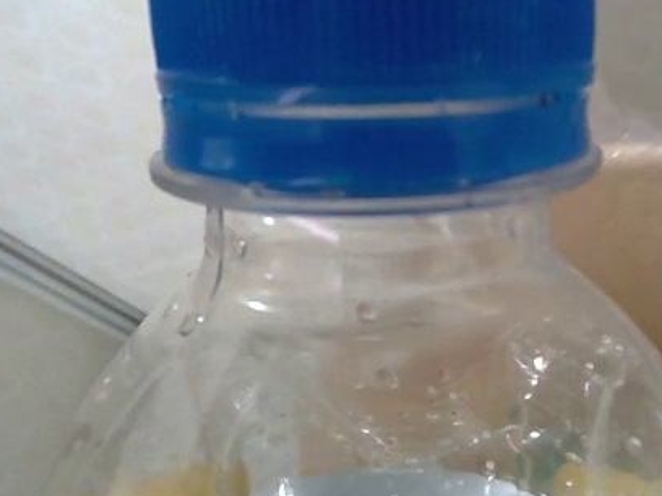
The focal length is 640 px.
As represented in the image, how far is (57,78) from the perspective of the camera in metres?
0.573

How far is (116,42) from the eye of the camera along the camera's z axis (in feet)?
1.730

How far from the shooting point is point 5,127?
64.6 centimetres

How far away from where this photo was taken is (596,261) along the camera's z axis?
0.377 metres

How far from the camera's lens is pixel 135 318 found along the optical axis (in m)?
0.973

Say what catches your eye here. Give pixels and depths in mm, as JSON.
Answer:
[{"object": "back wall", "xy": [10, 49], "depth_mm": 553}]

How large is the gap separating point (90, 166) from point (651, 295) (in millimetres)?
546

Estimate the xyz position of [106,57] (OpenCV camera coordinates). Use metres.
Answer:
(-0.183, -0.156, 0.543)

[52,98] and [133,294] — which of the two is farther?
[133,294]

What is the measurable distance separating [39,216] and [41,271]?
115 millimetres

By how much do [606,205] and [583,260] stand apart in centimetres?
5.4

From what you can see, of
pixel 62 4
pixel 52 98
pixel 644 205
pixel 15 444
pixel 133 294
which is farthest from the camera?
pixel 133 294

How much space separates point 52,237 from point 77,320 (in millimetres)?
151

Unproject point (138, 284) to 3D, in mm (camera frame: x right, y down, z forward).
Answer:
(-260, 50, 904)

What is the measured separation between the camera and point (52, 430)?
0.861m

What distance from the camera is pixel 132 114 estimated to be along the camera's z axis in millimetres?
597

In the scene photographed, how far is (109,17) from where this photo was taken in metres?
0.506

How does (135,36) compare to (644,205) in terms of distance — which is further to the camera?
(135,36)
